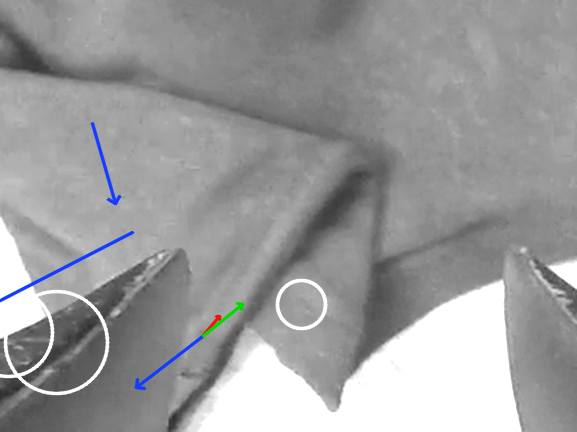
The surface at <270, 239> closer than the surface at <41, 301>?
Yes.
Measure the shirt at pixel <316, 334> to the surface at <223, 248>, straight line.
Approx. 0.037 metres.
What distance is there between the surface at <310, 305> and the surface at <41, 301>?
Approx. 0.108 metres.
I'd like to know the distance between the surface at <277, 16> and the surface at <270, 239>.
Approx. 0.063 metres.
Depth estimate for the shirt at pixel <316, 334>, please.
Approx. 0.225 metres.
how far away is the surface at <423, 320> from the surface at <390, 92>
Approx. 0.075 metres.
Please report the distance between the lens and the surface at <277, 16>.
Approx. 0.216 metres.
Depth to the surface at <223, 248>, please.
Approx. 0.228 metres.
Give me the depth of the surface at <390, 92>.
Approx. 0.218 metres.
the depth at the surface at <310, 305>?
Approx. 0.225 metres.
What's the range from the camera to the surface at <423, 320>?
Approx. 0.243 metres.
